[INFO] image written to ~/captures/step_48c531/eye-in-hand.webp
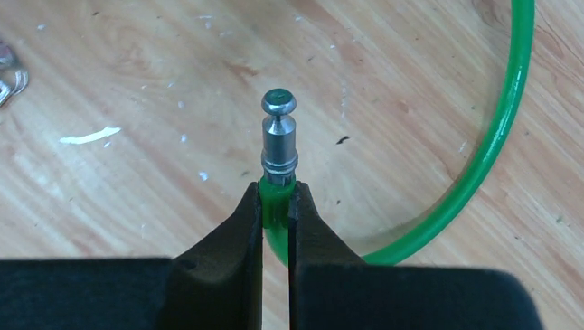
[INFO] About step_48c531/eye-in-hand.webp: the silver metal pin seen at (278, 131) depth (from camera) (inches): 4.6
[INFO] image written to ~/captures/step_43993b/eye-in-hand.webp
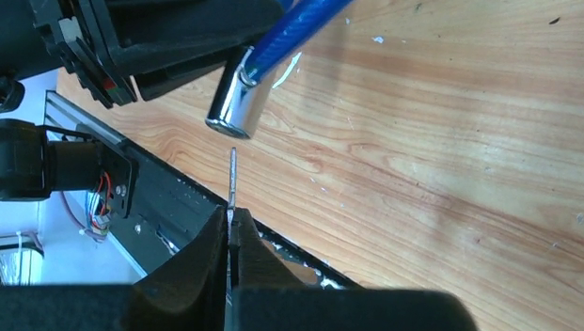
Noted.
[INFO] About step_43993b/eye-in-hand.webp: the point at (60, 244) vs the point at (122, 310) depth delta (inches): 24.2
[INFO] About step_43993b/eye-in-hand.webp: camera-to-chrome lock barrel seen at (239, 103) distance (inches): 7.3
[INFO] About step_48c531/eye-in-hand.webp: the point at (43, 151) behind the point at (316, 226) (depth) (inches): 5.2
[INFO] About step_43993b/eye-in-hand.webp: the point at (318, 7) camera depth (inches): 4.9
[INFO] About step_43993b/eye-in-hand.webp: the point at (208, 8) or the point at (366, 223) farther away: point at (366, 223)
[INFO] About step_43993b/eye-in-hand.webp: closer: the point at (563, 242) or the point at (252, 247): point at (252, 247)
